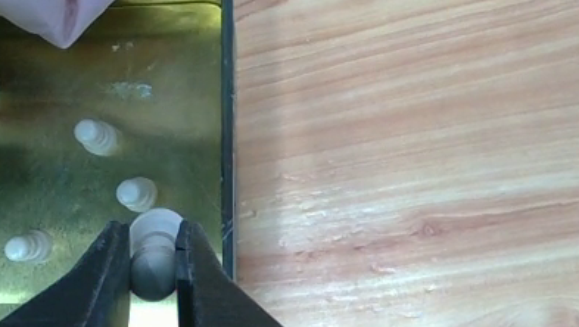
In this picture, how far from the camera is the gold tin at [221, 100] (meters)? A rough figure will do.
0.29
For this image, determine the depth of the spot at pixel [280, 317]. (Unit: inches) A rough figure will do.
12
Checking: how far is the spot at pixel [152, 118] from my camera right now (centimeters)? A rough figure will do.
30
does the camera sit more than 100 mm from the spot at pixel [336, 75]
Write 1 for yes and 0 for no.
1
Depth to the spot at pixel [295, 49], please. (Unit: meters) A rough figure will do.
0.30
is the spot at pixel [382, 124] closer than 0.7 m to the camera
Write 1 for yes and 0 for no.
1
